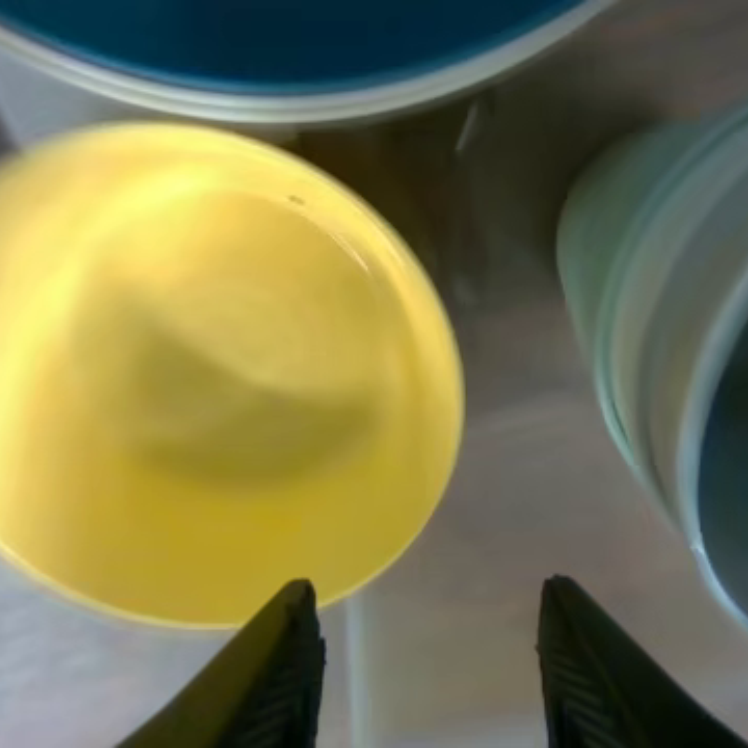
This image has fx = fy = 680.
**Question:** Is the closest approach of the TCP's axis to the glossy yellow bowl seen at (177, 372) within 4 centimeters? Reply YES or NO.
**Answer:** NO

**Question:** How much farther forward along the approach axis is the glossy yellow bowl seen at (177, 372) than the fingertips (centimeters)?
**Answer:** 10.8 centimeters

